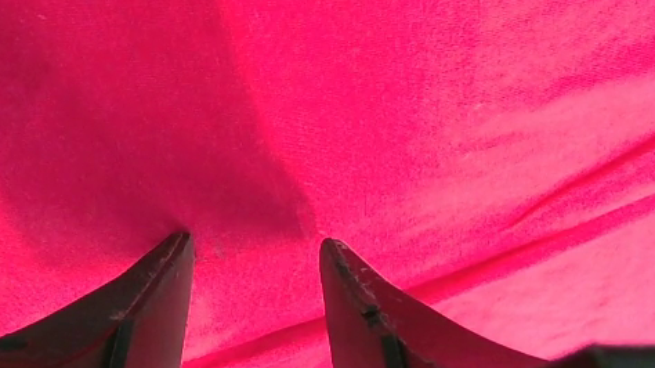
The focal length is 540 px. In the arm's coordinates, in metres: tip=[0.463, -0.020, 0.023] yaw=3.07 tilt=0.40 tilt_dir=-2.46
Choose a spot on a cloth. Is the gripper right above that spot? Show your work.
Cloth: pixel (420, 51)
Spot straight below the gripper: (249, 236)
Offset right in the picture: about 0.041 m
Offset up in the picture: about 0.052 m
Picture right, in the arm's axes = (cos(yaw), sin(yaw)) = (cos(3.07), sin(3.07)) = (-0.997, 0.072)
Picture up, in the arm's axes = (-sin(yaw), cos(yaw)) = (-0.072, -0.997)
Move = offset right * picture right + offset up * picture up = 0.041 * (-0.997, 0.072) + 0.052 * (-0.072, -0.997) = (-0.045, -0.049) m
Goal = tip + move = (0.463, -0.020) + (-0.045, -0.049) = (0.418, -0.069) m
Distance to move = sqrt((-0.045)^2 + (-0.049)^2) = 0.067 m
Lined up (within 0.02 m)? 0.067 >= 0.02, so no
